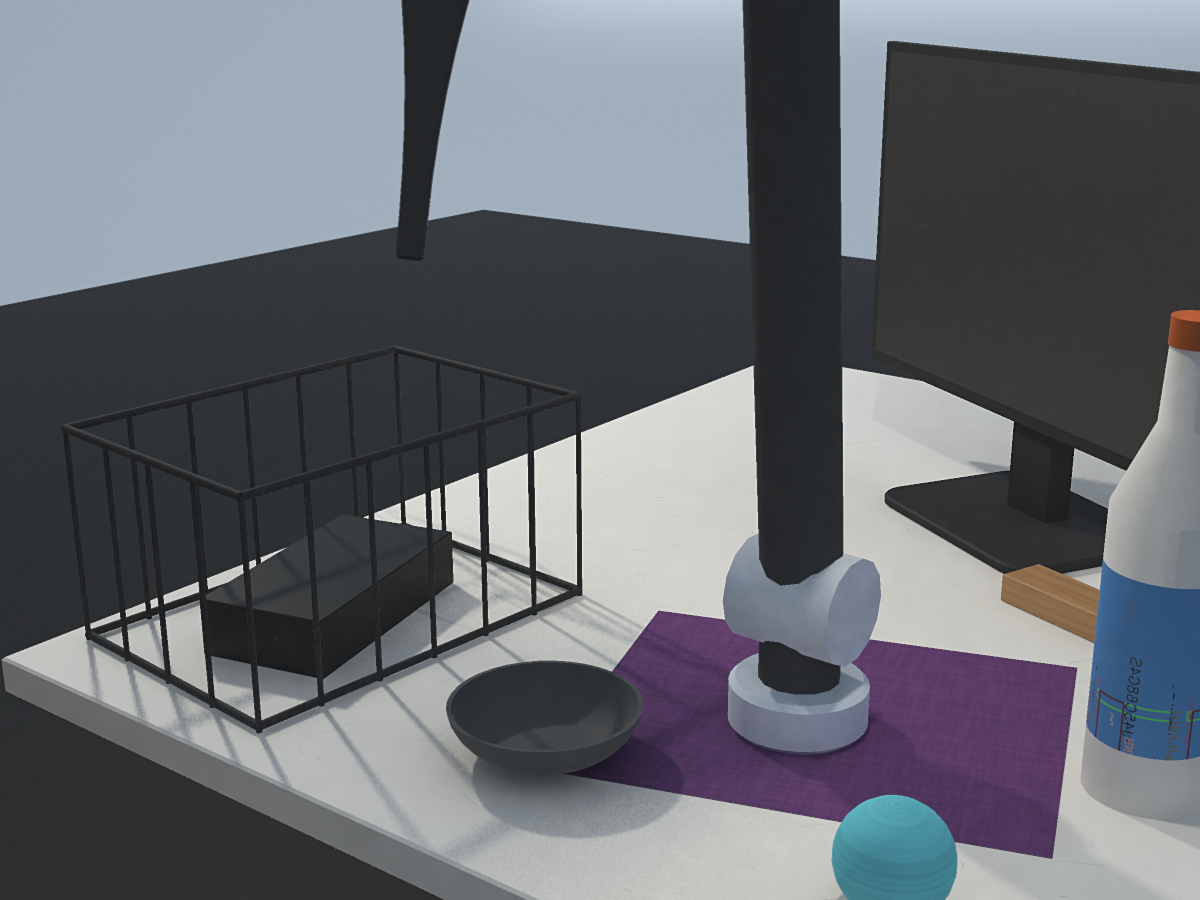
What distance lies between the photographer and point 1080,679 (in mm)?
1120

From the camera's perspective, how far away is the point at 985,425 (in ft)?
5.597

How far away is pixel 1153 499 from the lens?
89.4cm

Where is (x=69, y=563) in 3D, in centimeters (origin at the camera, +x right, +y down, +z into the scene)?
(-106.5, 22.8, 314.2)

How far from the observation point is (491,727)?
40.87 inches

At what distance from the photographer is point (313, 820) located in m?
0.972

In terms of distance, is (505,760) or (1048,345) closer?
(505,760)

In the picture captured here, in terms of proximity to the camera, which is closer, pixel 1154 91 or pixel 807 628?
pixel 807 628

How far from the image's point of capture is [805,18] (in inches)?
33.92

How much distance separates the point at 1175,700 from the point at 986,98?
64.9 centimetres

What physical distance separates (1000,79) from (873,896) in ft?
2.627

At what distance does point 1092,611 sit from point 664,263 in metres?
4.939

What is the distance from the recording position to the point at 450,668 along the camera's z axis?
114.0 centimetres

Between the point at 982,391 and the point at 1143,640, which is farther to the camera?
the point at 982,391

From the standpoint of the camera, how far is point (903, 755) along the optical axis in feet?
3.333

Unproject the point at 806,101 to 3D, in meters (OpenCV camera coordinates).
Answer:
(0.116, -0.196, 0.879)

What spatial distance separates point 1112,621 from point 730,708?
0.842ft
